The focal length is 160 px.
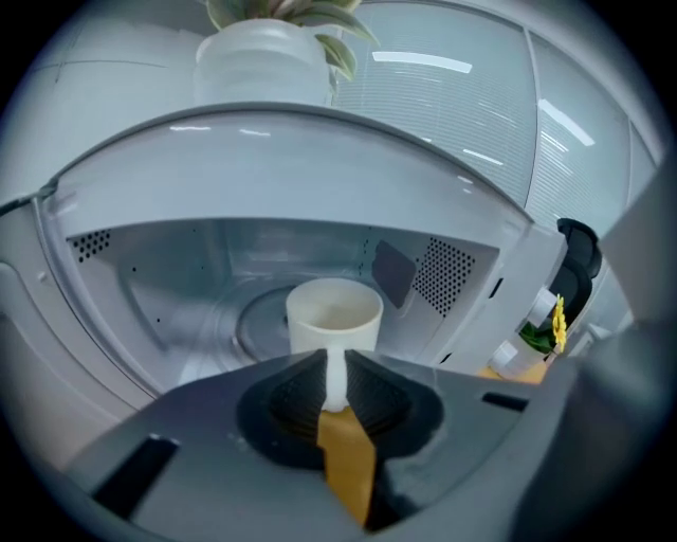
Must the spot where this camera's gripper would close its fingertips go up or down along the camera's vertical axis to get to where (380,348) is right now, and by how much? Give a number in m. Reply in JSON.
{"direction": "down", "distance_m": 0.055}

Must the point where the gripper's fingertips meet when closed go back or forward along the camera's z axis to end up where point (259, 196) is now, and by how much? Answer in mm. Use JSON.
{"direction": "back", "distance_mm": 68}

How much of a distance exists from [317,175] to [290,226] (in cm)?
29.1

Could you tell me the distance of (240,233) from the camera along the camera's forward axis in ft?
0.936

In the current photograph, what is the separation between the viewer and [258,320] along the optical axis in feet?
0.739

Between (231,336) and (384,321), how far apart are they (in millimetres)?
226

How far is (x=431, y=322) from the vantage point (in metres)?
0.153

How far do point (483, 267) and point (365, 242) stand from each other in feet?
0.758

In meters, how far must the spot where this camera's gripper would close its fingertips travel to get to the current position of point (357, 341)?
0.006

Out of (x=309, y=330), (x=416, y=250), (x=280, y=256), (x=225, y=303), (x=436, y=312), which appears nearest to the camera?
(x=309, y=330)

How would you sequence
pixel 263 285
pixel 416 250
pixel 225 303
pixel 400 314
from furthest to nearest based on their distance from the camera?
pixel 263 285 > pixel 225 303 > pixel 400 314 > pixel 416 250

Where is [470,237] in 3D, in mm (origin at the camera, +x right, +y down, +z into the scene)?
(71, -18, 71)

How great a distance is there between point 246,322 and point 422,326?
9.47 inches

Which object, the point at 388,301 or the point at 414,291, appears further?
the point at 388,301

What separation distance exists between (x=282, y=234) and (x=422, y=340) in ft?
0.999

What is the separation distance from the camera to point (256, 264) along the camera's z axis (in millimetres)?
323

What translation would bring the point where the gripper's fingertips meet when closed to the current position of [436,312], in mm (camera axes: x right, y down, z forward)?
(93, -11, 37)

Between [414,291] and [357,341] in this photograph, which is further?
[414,291]

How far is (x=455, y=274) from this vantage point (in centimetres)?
12.9

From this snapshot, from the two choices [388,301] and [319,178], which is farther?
[388,301]

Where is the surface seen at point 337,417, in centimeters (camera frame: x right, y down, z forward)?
(-0.1, 17.6, 15.2)

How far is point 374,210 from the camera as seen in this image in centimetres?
5.3

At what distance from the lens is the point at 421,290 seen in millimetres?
170

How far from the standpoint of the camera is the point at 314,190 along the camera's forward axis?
45mm

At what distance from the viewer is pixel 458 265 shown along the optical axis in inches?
4.91

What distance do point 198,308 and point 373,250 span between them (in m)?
0.303

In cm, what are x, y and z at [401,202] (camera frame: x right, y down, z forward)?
(2.3, -2.5, 5.3)
